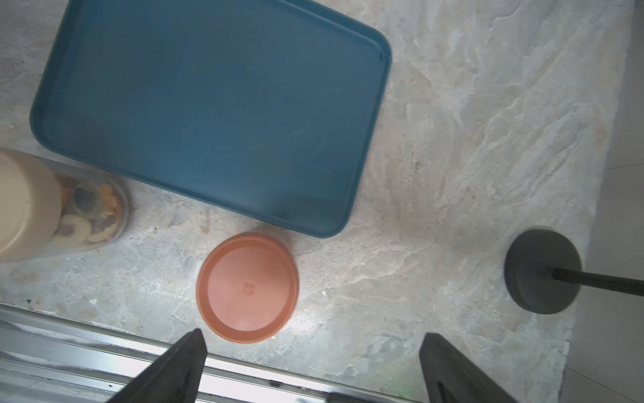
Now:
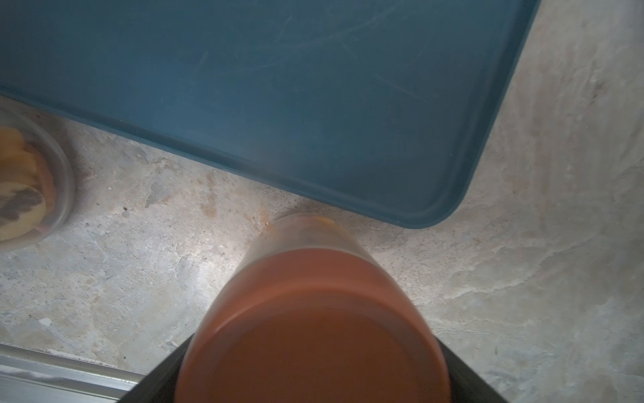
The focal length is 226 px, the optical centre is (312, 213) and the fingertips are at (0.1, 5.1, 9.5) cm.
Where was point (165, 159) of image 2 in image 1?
[182, 200]
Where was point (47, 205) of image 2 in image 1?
[117, 224]
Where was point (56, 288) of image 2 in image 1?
[105, 278]
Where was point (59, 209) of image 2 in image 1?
[120, 227]
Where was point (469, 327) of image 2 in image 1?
[366, 302]
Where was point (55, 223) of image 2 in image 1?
[116, 236]
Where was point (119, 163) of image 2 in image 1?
[155, 202]
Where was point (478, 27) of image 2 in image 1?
[349, 135]
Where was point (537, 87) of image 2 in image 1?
[385, 164]
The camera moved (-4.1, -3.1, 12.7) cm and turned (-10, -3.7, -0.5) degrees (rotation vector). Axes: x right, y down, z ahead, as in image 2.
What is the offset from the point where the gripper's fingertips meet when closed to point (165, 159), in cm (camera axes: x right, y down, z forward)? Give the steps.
Same point in image 1: (182, 200)
Lens distortion: small
Without the rotation = (182, 200) rotated by (10, 3.7, 0.5) degrees = (198, 160)
Parallax in x = 198 - 165 = 33 px
Pixels from centre = 198 - 312 = -114 px
Depth = (focal length × move right - pixels from centre × move ahead) / parallax = (226 × (-4.1) - (-114) × 12.7) / 33 = (-926.6 - (-1447.8)) / 33 = 521.2 / 33 = 15.8 cm
Right of the camera ≈ -10.3 cm
Down from the camera ≈ -3.5 cm
From the fingertips = (right, down, depth) - fingertips = (-10.3, -3.5, 15.8) - (0.1, 5.1, 9.5) = (-10.4, -8.6, 6.3) cm
If I closed now, would that point be between the fingertips? no
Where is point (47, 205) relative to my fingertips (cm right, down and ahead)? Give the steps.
Same point in image 1: (117, 224)
Lens distortion: small
Without the rotation = (117, 224) rotated by (10, 3.7, 0.5) degrees = (140, 183)
Parallax in x = 140 - 47 = 93 px
Pixels from centre = 140 - 312 = -172 px
Depth = (focal length × move right - pixels from centre × move ahead) / parallax = (226 × (-4.1) - (-172) × 12.7) / 93 = (-926.6 - (-2184.4)) / 93 = 1257.8 / 93 = 13.5 cm
Right of the camera = (x - centre x) × depth / focal length = (47 - 312) × 13.5 / 226 = -15.8 cm
Down from the camera = (y - centre y) × depth / focal length = (205 - 213) × 13.5 / 226 = -0.5 cm
From the fingertips = (right, down, depth) - fingertips = (-15.8, -0.5, 13.5) - (0.1, 5.1, 9.5) = (-15.9, -5.6, 4.0) cm
If I closed now, would that point be between the fingertips? no
